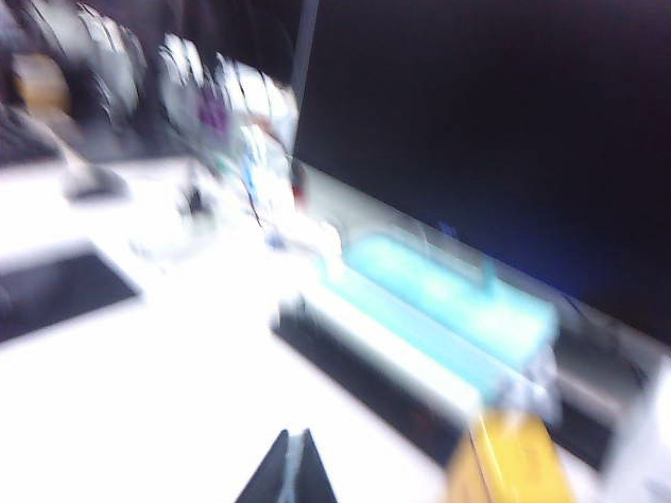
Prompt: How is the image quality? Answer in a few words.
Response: Very blurry and overexposed

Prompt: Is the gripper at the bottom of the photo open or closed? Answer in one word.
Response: Closed

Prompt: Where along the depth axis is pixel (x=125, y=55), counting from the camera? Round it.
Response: about 40 in

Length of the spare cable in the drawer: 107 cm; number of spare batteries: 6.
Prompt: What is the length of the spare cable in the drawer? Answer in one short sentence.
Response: The spare cable in the drawer is 107 cm long.

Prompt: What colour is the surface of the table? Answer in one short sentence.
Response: The table surface is white.

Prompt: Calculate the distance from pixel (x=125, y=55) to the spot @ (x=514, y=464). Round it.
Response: about 41 in

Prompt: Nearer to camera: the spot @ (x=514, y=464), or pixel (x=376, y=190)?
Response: the spot @ (x=514, y=464)

